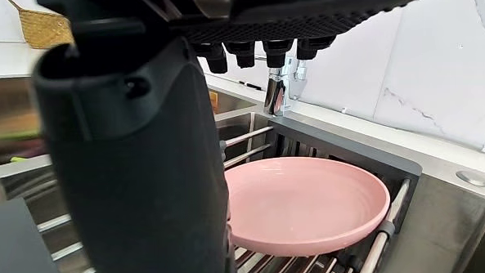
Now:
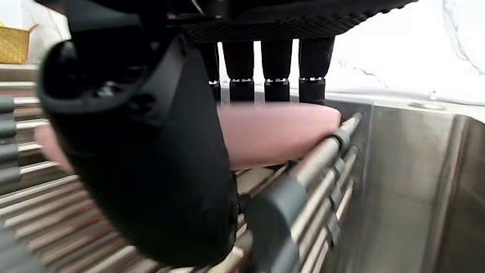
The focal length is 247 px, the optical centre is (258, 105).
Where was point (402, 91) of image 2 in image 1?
[456, 140]
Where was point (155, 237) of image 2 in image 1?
on the gripper
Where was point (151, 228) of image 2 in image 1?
on the gripper
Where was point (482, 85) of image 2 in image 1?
out of view
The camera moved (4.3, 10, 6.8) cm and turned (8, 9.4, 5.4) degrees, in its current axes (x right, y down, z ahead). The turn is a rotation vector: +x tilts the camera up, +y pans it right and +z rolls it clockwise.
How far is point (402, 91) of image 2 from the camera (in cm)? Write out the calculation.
In image 1: (456, 140)
Lens distortion: small
Without the rotation = (456, 140) rotated by (-8, -9.4, -5.4) degrees = (404, 155)
Disparity in y = 155 - 91 = 64 px
Pixels from centre = 155 - 105 = 50 px
Depth = (focal length × move down - pixels from centre × move ahead) / disparity = (247 × 10 - 50 × 6.8) / 64 = (2470 - 340) / 64 = 2130 / 64 = 33.3 cm
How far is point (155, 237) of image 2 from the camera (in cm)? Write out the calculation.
In image 1: it moves with the camera, so can't triangulate
Depth ≈ 6.0 cm
